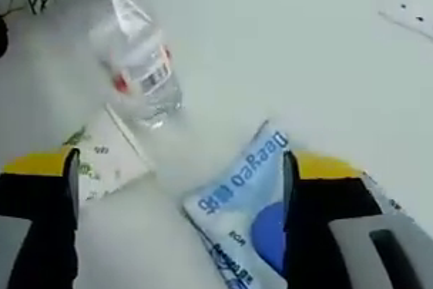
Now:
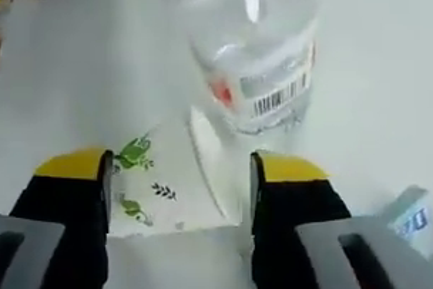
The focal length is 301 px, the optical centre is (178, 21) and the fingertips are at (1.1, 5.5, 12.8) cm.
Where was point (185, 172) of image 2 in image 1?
[112, 135]
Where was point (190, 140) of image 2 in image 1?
[110, 117]
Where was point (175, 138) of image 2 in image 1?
[101, 118]
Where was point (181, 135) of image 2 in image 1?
[105, 116]
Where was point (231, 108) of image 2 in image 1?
[127, 93]
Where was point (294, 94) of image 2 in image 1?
[162, 78]
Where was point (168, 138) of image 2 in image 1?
[96, 119]
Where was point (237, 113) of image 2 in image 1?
[131, 95]
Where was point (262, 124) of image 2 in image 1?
[150, 101]
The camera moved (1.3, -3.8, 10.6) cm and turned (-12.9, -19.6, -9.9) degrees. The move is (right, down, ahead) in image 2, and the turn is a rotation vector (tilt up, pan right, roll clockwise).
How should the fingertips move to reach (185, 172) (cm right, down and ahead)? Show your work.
In image 1: (112, 135)
Lens distortion: large, but it mostly cancels out here
With the camera's turn undone = (112, 135) rotated by (12.9, 19.6, 9.9) degrees = (205, 57)
Parallax in y = 57 - 172 = -115 px
Pixels from centre = 57 - 21 = 36 px
Depth = (focal length * move down - pixels from centre * move ahead) / parallax = (301 * (-3.8) - 36 * 10.6) / (-115) = (-1143.8 - 381.6) / (-115) = -1525.4 / (-115) = 13.3 cm
Right of the camera: about 0.3 cm
Down from the camera: about 7.4 cm
From the fingertips = (right, down, depth) - fingertips = (0.3, 7.4, 13.3) - (1.1, 5.5, 12.8) = (-0.8, 1.9, 0.5) cm
Between the fingers? maybe
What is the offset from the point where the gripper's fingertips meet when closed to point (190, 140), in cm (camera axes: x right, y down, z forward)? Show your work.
In image 1: (110, 117)
Lens distortion: small
With the camera's turn undone = (110, 117) rotated by (12.9, 19.6, 9.9) degrees = (206, 41)
Parallax in y = 41 - 140 = -99 px
Pixels from centre = 41 - 21 = 20 px
Depth = (focal length * move down - pixels from centre * move ahead) / parallax = (301 * (-3.8) - 20 * 10.6) / (-99) = (-1143.8 - 212) / (-99) = -1355.8 / (-99) = 13.7 cm
Right of the camera: about 0.6 cm
Down from the camera: about 5.7 cm
From the fingertips = (right, down, depth) - fingertips = (0.6, 5.7, 13.7) - (1.1, 5.5, 12.8) = (-0.5, 0.2, 0.9) cm
Between the fingers? maybe
